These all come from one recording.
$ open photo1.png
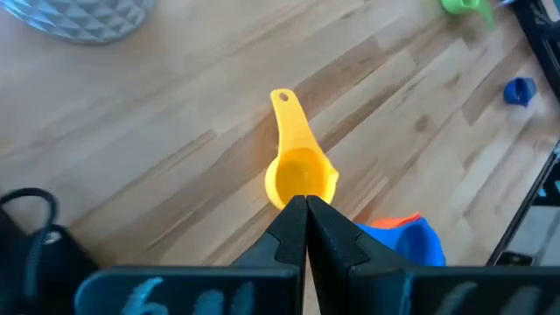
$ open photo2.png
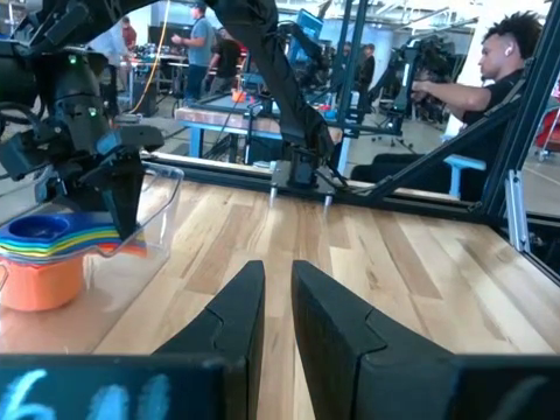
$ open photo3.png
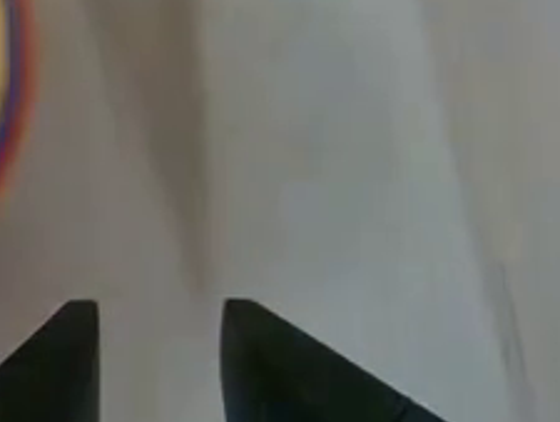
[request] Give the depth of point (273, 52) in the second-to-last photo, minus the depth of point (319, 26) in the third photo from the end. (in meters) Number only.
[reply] 0.195
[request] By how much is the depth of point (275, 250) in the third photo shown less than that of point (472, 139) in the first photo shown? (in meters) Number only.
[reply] 0.288
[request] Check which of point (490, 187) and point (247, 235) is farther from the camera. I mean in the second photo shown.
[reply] point (490, 187)
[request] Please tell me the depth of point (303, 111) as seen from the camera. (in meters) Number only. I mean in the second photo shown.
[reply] 0.660
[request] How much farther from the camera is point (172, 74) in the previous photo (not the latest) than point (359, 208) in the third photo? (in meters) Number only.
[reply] 3.802
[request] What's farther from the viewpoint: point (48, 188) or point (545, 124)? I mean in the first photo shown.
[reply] point (545, 124)
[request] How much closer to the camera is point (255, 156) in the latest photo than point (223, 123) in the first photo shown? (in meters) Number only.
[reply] 0.114
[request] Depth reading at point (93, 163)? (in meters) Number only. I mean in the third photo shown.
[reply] 0.170
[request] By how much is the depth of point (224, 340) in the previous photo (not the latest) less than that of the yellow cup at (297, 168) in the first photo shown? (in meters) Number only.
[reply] 0.239
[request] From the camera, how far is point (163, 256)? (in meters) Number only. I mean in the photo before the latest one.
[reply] 0.467
